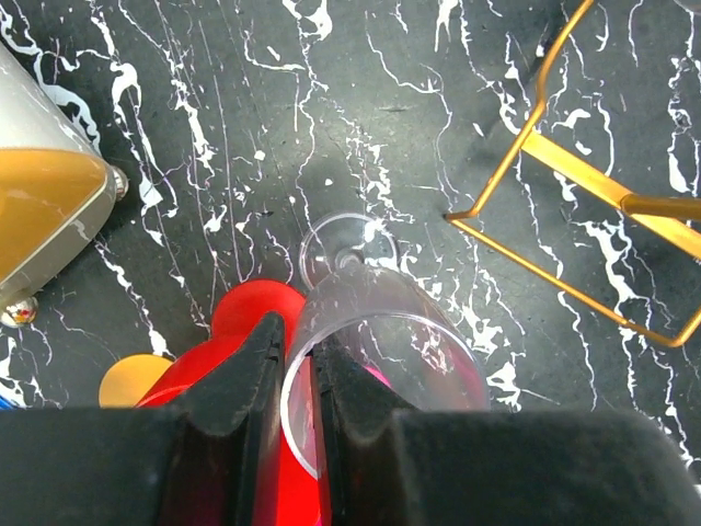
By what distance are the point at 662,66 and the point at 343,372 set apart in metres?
0.328

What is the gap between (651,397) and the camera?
356mm

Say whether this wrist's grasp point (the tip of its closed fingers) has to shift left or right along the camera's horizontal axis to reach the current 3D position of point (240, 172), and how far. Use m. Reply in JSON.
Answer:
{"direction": "left", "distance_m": 0.057}

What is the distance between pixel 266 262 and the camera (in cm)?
32.4

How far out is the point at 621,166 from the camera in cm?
32.5

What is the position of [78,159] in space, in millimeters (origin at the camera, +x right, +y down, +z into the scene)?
(-113, -43, 186)

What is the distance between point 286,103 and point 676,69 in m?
0.246

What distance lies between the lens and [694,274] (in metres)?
0.341

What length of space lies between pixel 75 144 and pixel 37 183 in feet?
0.121

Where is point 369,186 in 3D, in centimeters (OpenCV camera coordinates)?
(1.2, -5.1, 31.9)

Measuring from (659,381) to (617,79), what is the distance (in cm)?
21.1

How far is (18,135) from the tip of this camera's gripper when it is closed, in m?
0.119

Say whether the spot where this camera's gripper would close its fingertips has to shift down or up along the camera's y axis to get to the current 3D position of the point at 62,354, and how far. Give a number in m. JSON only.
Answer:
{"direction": "down", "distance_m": 0.049}

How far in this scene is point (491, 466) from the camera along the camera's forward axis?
0.105 ft

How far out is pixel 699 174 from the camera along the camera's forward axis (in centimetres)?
32.9

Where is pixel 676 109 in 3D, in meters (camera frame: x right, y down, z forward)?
(0.206, -0.098, 0.320)

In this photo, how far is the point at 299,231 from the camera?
1.057 ft

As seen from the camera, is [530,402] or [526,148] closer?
[526,148]

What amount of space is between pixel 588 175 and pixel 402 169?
0.108m

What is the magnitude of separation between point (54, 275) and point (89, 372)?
86 mm

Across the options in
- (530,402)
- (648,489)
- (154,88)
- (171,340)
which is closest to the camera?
(648,489)

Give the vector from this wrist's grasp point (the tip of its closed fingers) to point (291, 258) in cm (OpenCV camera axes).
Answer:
(-2.4, -2.3, 17.7)

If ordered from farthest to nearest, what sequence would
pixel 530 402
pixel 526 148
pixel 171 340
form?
pixel 530 402, pixel 171 340, pixel 526 148

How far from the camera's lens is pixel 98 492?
2.8 centimetres

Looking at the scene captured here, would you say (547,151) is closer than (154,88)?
Yes

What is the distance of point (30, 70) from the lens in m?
0.293

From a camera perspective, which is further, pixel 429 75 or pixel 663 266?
pixel 663 266
